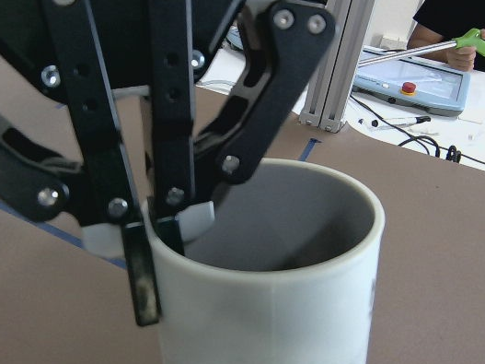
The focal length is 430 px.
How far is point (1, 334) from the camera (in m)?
0.384
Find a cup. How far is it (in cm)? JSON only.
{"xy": [270, 293], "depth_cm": 12.4}
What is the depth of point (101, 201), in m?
0.128
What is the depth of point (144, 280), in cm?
14.4
